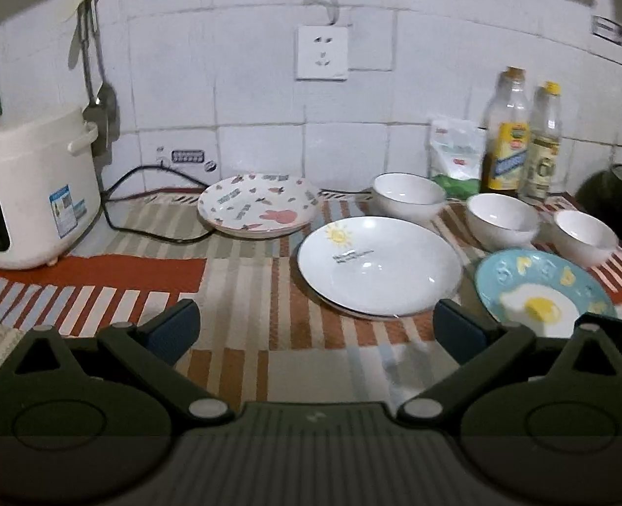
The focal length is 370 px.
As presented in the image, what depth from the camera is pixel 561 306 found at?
0.388 m

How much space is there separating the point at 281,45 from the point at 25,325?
56.0 cm

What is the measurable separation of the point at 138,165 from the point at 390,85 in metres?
0.482

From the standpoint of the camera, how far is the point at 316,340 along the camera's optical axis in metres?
0.376

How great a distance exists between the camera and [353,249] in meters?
0.498

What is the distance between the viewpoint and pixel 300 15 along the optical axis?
49.6 cm

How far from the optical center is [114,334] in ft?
0.291

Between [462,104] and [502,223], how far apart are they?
235 millimetres

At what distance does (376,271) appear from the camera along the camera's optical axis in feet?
1.519

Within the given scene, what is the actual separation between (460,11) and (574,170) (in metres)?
0.464

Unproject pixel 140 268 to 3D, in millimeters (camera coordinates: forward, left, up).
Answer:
(463, 233, -25)

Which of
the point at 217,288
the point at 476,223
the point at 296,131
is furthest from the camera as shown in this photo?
the point at 296,131

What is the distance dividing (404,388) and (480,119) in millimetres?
529

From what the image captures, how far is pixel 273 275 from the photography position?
463 mm

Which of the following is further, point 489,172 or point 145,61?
point 489,172

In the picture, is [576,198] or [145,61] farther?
[576,198]

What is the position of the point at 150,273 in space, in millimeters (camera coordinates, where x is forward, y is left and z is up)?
(457, 214, -31)

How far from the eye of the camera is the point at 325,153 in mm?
636

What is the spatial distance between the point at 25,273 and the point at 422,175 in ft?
2.341

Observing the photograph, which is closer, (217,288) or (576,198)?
(217,288)

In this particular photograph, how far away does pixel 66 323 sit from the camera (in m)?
0.364

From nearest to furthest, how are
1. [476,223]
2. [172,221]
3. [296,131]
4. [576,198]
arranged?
[476,223]
[172,221]
[296,131]
[576,198]

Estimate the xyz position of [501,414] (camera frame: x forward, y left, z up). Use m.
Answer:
(0.056, -0.035, -0.031)
